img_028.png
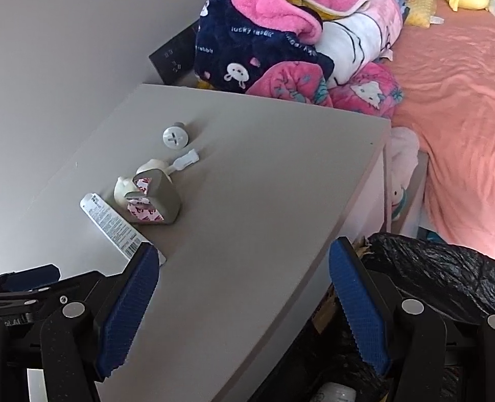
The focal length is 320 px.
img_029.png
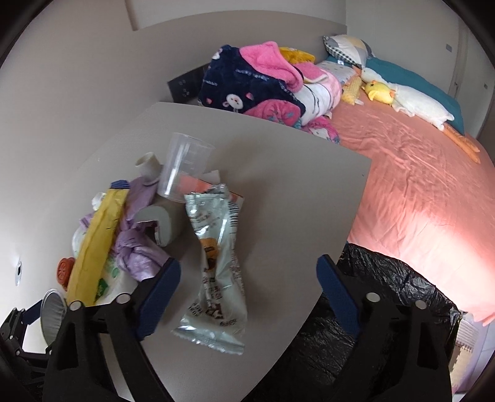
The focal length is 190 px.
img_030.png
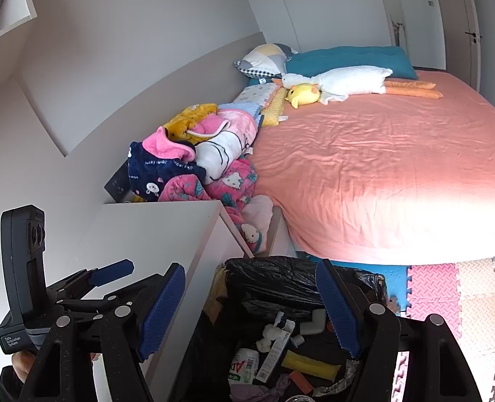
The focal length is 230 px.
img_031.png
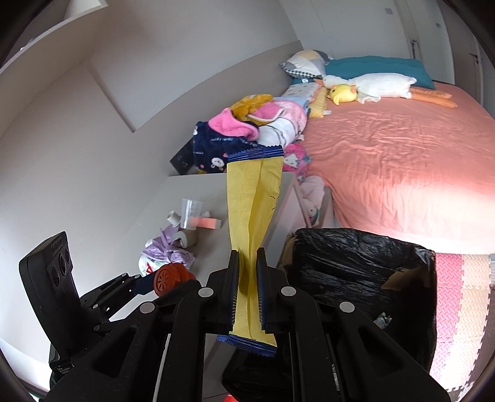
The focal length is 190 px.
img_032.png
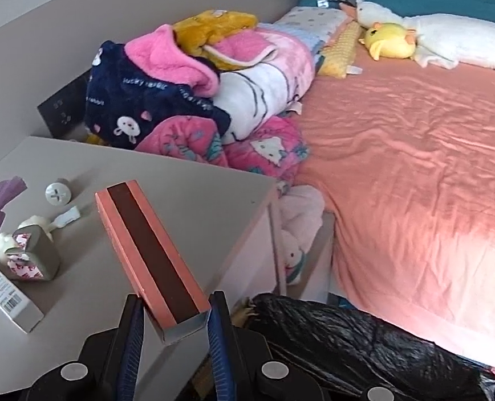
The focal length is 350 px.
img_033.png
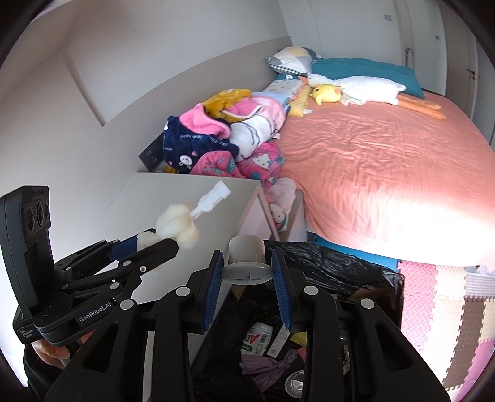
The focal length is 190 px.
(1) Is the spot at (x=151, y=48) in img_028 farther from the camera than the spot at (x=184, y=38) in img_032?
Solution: Nope
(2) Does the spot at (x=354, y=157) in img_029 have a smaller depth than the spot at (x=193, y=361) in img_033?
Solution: Yep
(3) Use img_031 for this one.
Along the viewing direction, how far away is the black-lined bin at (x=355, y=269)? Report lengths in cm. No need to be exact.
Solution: 37cm
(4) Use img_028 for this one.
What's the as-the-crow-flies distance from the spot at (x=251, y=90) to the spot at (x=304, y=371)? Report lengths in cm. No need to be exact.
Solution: 44cm
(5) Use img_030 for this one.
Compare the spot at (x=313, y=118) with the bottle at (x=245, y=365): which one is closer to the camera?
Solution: The bottle at (x=245, y=365)
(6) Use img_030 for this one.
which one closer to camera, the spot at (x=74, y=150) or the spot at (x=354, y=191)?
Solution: The spot at (x=74, y=150)
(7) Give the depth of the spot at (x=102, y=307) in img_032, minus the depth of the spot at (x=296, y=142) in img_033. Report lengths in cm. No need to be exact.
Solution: -59cm
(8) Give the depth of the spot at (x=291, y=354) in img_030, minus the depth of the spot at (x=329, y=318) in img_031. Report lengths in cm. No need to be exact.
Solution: 36cm
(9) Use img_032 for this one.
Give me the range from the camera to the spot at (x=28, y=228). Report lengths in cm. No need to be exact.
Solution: 28cm
